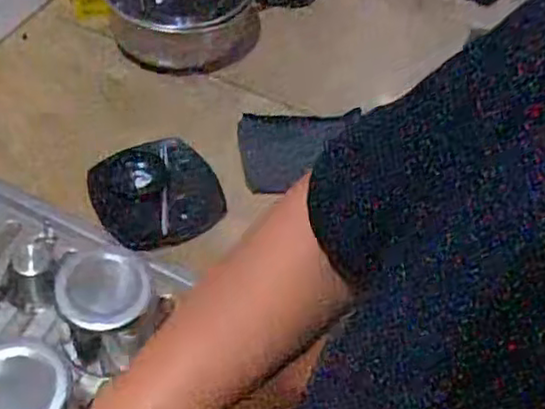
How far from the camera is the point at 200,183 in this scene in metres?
0.835

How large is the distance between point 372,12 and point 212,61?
332mm

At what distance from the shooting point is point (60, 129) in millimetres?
926

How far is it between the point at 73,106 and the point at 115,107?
58 millimetres

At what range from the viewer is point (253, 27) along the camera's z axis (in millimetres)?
1051

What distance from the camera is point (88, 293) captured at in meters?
0.632

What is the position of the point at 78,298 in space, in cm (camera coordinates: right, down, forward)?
(-18.0, 8.7, 62.8)

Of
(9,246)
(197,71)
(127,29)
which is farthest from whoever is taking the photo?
(197,71)

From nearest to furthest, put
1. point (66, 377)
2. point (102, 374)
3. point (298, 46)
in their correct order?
1. point (66, 377)
2. point (102, 374)
3. point (298, 46)

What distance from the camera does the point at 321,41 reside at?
3.608 feet

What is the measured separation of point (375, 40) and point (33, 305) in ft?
2.300

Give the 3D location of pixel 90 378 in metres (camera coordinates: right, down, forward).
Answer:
(-0.182, 0.174, 0.680)

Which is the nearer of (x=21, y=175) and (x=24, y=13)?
(x=21, y=175)

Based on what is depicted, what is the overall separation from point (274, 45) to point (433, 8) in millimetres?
311

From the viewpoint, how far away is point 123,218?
79.2 centimetres

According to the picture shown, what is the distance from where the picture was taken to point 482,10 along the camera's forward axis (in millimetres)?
1207

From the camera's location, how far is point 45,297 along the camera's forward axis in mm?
761

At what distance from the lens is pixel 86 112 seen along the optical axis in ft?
3.085

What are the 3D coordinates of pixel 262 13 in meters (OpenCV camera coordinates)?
(-0.016, -0.294, 1.061)

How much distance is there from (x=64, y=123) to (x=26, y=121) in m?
0.051

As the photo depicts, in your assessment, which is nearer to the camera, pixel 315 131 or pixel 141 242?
pixel 141 242

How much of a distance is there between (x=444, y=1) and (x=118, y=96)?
598 mm

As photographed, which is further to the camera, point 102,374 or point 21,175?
point 21,175
